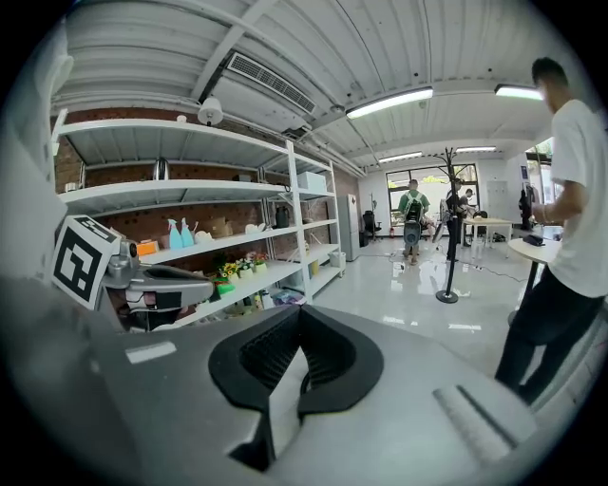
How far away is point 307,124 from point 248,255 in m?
2.221

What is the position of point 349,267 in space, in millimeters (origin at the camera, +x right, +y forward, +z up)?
(920, 2762, -544)

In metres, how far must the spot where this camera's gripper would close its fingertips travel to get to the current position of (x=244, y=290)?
1.078

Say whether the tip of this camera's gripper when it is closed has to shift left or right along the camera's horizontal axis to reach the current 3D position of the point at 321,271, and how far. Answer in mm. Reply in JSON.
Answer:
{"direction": "right", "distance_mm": 312}

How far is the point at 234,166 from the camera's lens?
1.477 metres

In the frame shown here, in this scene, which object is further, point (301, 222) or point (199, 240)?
point (301, 222)

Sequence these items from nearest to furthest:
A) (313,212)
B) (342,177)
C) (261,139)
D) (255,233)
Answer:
(255,233)
(261,139)
(313,212)
(342,177)

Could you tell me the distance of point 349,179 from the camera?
4511mm

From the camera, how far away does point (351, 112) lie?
1448 millimetres

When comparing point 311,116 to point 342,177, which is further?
point 342,177

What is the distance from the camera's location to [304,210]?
252.8 centimetres

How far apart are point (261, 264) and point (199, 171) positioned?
1.186 metres

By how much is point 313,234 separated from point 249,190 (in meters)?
1.671

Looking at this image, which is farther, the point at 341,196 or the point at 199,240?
the point at 341,196

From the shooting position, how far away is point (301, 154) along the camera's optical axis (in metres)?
2.636

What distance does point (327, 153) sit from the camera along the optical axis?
2.824 metres

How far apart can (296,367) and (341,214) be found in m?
2.709

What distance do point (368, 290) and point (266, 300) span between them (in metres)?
1.346

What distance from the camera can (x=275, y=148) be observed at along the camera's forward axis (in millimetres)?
1224

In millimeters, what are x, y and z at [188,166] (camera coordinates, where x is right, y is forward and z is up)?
(-1163, 1134, 748)

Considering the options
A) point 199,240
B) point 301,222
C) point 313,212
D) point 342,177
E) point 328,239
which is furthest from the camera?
point 342,177

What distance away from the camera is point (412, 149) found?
10.285ft

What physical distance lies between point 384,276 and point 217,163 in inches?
109.90

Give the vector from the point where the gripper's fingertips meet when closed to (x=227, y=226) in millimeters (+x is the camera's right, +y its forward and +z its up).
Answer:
(-648, 1052, 172)

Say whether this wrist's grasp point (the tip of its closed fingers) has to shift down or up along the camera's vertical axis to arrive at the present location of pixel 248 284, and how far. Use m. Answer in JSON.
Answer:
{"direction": "down", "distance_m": 0.317}

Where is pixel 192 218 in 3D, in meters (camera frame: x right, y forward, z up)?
(-1.102, 1.215, 0.212)

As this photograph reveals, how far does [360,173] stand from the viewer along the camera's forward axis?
453.3 centimetres
